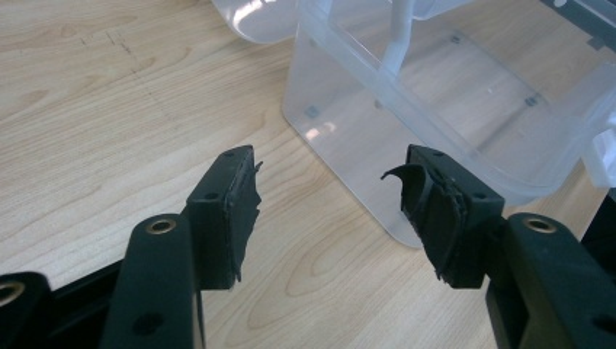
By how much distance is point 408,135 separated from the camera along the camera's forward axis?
18.1 centimetres

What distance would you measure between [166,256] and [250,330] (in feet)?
0.47

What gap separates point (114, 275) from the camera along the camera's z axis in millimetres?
70

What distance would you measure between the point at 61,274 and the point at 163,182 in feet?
0.25

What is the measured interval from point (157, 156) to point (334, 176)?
13.4 cm

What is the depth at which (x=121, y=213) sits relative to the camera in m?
0.20

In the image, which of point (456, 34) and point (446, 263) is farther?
point (456, 34)

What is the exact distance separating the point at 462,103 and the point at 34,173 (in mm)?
380

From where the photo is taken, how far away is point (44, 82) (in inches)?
9.39

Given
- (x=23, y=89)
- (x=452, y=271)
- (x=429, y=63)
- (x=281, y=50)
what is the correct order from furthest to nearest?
(x=429, y=63) → (x=281, y=50) → (x=23, y=89) → (x=452, y=271)

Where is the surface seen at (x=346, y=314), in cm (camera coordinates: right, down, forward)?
(2.5, 9.0, 20.1)

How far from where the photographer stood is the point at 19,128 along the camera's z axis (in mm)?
216

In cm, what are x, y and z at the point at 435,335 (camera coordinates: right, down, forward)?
(8.4, 10.6, 20.7)

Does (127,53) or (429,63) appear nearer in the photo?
(127,53)

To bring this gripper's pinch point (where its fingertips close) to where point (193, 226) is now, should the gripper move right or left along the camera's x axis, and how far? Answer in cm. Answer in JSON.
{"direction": "left", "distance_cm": 3.3}

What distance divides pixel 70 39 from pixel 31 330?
29.5 cm

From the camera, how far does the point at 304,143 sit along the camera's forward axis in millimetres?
264

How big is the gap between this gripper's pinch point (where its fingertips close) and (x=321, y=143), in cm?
14.3

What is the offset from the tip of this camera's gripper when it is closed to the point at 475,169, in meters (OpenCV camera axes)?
(0.076, 0.002, 0.043)

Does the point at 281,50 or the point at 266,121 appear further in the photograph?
the point at 281,50

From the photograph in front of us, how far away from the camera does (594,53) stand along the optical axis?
1.593ft

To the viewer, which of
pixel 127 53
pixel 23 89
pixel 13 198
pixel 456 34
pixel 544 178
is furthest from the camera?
pixel 456 34

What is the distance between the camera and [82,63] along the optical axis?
25.5 cm

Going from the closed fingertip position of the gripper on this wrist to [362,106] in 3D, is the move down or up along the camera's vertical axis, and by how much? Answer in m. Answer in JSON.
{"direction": "up", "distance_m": 0.038}

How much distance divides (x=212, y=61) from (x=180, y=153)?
4.07 inches

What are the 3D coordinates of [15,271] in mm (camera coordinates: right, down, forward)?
(-163, 54, 174)

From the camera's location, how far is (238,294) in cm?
19.4
